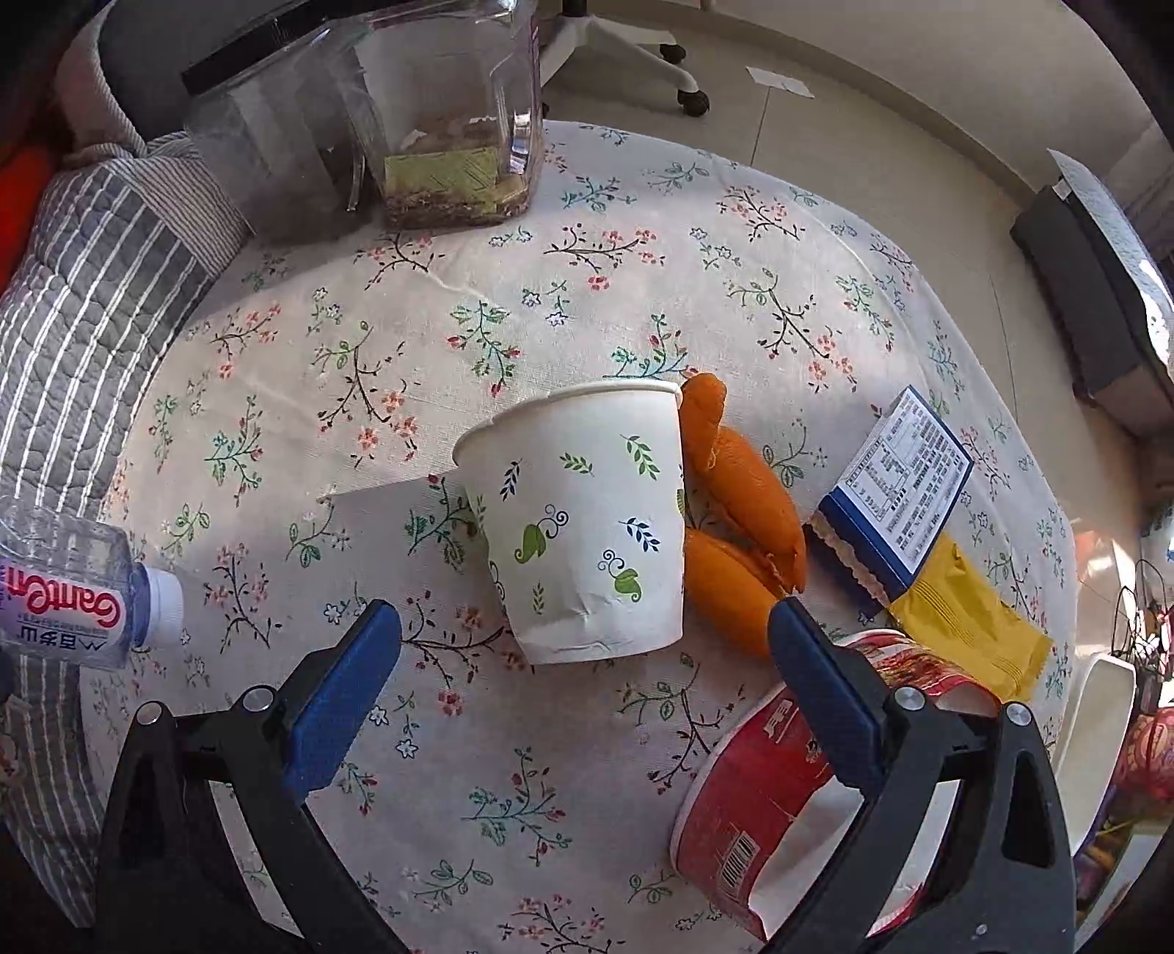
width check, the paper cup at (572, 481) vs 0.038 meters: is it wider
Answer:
yes
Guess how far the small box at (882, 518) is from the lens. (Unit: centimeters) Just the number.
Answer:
15.9
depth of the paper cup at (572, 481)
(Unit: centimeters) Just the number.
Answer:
12.8
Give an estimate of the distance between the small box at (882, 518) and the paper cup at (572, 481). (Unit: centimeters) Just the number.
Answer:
13.1
